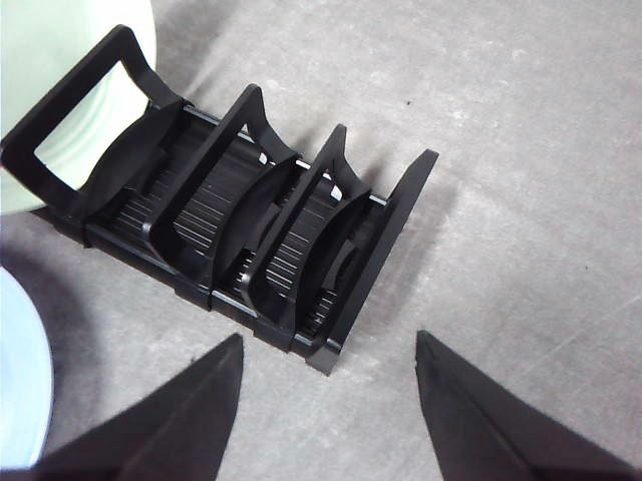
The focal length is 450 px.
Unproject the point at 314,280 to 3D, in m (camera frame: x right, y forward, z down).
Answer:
(-0.009, 0.265, 0.024)

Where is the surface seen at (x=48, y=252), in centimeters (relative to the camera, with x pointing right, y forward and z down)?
(-17.5, 28.5, 0.8)

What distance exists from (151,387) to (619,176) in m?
0.348

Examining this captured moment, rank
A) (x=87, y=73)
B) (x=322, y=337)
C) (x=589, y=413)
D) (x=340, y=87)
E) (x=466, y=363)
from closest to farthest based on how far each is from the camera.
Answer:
(x=466, y=363) → (x=322, y=337) → (x=87, y=73) → (x=589, y=413) → (x=340, y=87)

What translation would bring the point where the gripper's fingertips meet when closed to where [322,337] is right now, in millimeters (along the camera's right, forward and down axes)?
(-4, 93, 17)

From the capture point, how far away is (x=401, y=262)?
0.297 meters

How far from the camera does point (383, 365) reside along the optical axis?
270 mm

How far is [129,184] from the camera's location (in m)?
0.288

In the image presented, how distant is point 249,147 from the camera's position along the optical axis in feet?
1.011

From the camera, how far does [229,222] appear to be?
0.843ft

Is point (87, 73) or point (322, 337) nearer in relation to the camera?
point (322, 337)

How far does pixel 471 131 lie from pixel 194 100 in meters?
0.210

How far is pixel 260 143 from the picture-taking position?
0.280m

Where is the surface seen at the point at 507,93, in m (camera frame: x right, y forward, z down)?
(0.141, 0.360, -0.115)

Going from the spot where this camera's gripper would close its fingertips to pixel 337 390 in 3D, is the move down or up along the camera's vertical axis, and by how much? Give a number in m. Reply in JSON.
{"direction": "down", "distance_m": 0.058}

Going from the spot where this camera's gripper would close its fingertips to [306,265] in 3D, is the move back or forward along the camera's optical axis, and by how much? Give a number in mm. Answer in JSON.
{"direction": "forward", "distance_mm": 136}

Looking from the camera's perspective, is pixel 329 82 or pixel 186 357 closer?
pixel 186 357

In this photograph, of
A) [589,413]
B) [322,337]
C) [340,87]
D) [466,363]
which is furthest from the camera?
[340,87]

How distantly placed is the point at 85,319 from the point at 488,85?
33.3 cm

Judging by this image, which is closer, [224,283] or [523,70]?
[224,283]

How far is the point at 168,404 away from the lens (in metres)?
0.085

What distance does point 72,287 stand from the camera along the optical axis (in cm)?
27.7

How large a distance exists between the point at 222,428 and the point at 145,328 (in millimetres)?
186

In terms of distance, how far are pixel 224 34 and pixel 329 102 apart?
0.349ft

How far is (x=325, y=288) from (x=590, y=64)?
0.301 m

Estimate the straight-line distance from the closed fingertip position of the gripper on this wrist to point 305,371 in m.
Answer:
0.151

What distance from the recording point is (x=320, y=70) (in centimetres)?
35.8
